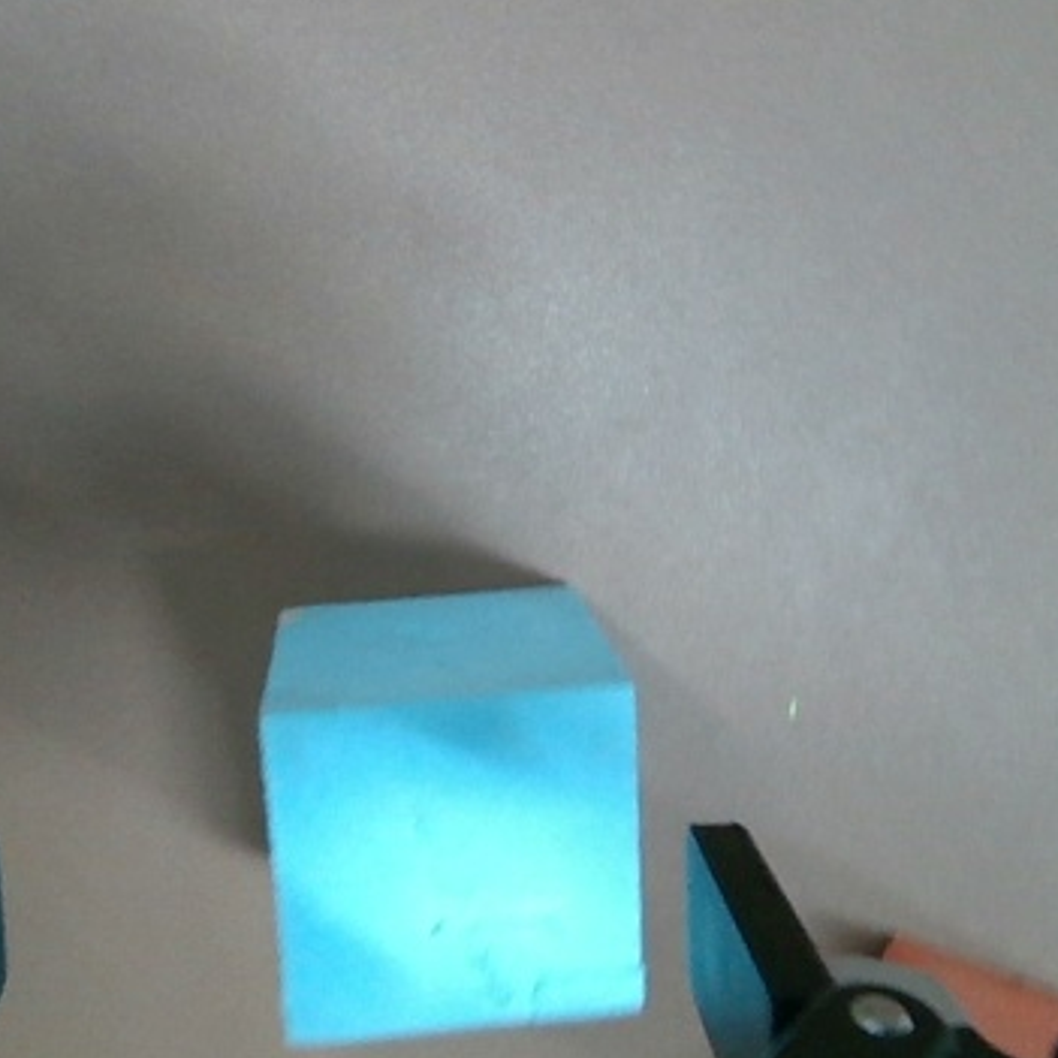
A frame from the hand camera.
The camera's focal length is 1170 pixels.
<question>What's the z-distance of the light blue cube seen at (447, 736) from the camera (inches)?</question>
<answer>From where the picture was taken, the light blue cube seen at (447, 736) is about 7.5in away.</answer>
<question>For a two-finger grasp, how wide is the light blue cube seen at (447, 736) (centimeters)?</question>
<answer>For the light blue cube seen at (447, 736), the width is 6.1cm.</answer>
